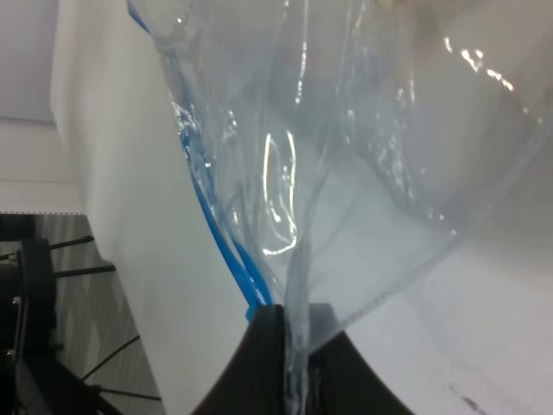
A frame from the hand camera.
Who's farther from the camera here, the bag at x=346, y=174 or the surface at x=492, y=251? bag at x=346, y=174
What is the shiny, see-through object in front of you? A clear plastic bag
Let me know the depth of the surface at x=22, y=42. (in cm) 78.9
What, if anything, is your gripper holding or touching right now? My gripper is holding the edge of a clear plastic bag.
I'd like to know the distance between the surface at x=335, y=187 and the surface at x=22, y=42. (in cm) 74.7
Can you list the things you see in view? I see a clear plastic bag with a blue strip, a white surface, dark gripper fingers, and some black equipment with cables at the left.
Distance from the surface at x=422, y=17 to the bag at x=346, y=174, in cm? 6.2
